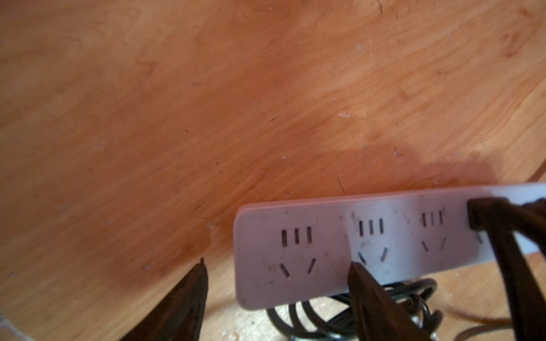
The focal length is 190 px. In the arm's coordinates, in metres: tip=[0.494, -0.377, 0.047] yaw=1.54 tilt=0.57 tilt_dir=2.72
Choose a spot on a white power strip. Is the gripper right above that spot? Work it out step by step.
White power strip: pixel (406, 233)
Going straight down, the gripper lands at: (276, 273)
Error right in the image: about 0.069 m
Error up in the image: about 0.015 m
Image right, in the arm's axes = (cos(yaw), sin(yaw)) = (cos(1.54), sin(1.54)) = (0.031, 1.000)
Image up, in the arm's axes = (-sin(yaw), cos(yaw)) = (-1.000, 0.031)
Move = error right * image right + error up * image up = 0.069 * (0.031, 1.000) + 0.015 * (-1.000, 0.031) = (-0.013, 0.069) m
New position = tip + move = (0.494, -0.377) + (-0.013, 0.069) = (0.481, -0.308) m
Distance to move = sqrt((-0.013)^2 + 0.069^2) = 0.070 m
Lined up (within 0.02 m)? 0.070 >= 0.02, so no
